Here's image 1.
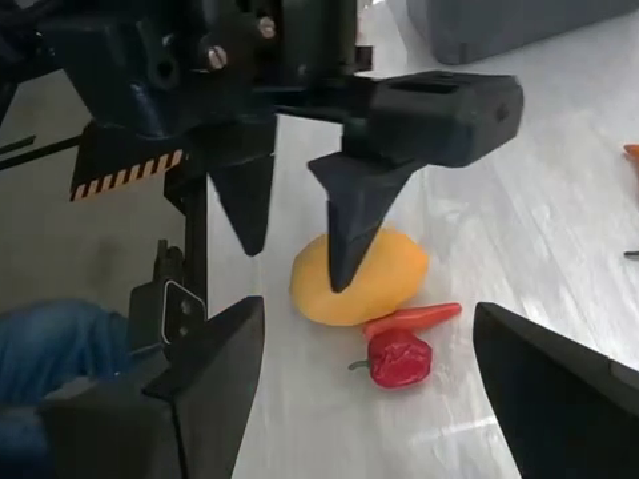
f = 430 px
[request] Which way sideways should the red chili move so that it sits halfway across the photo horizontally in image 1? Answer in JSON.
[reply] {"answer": "left"}
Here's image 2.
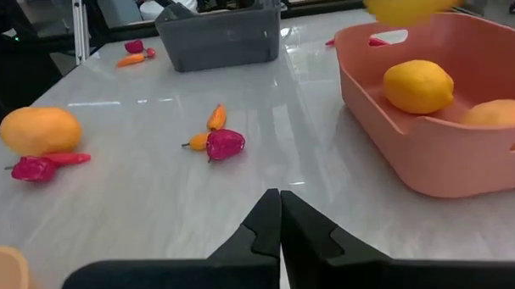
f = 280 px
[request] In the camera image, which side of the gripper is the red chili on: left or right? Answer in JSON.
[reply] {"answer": "left"}
